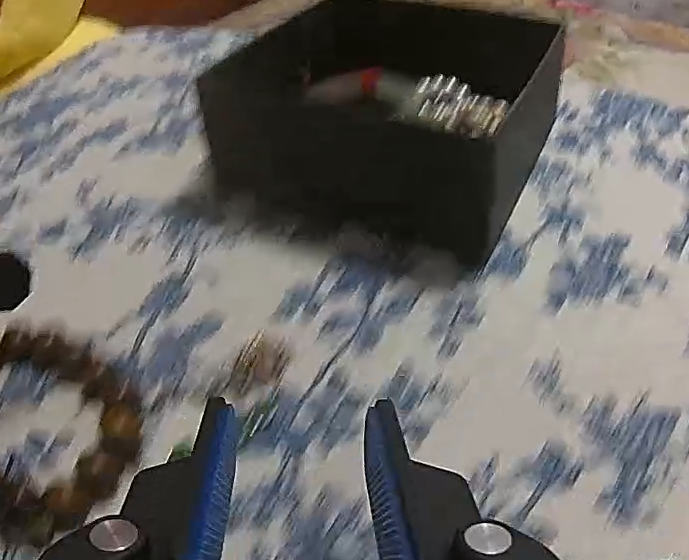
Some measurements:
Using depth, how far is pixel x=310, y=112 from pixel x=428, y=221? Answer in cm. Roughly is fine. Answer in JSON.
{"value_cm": 6}

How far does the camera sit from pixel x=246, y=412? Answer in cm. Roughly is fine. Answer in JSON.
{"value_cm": 19}

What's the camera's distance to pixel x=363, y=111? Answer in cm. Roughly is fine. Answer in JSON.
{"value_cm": 21}

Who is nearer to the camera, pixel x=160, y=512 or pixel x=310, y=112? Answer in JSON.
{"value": "pixel x=160, y=512"}

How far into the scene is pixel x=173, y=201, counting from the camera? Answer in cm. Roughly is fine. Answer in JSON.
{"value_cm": 27}

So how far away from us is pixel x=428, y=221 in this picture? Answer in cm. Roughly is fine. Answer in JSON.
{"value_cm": 23}

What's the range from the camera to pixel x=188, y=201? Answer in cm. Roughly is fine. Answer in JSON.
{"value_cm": 27}

